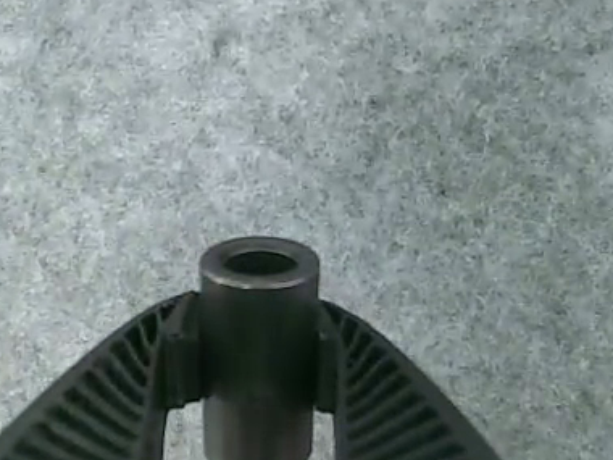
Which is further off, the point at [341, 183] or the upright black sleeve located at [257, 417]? the point at [341, 183]
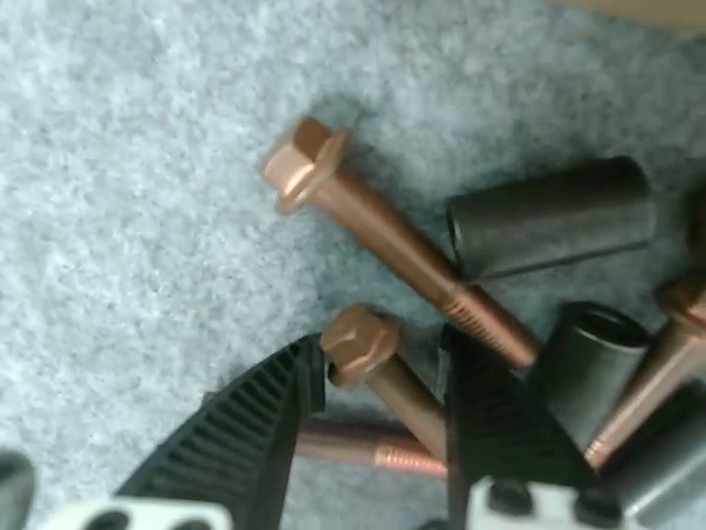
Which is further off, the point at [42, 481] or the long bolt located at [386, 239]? the point at [42, 481]
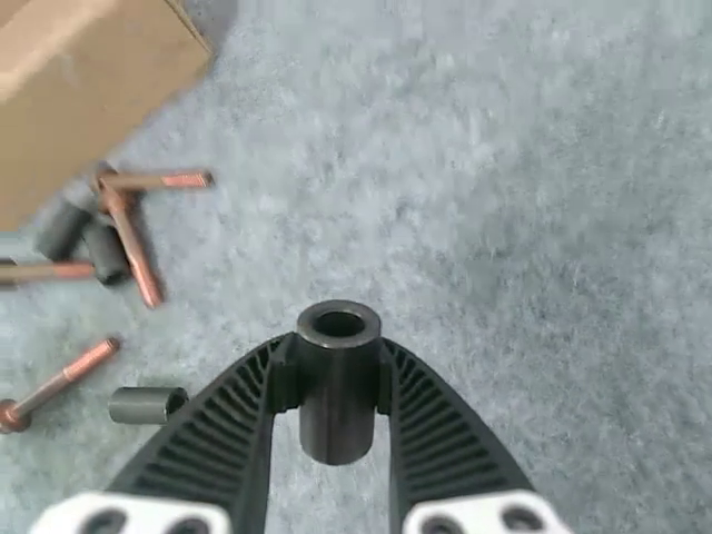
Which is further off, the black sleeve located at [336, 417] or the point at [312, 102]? the point at [312, 102]
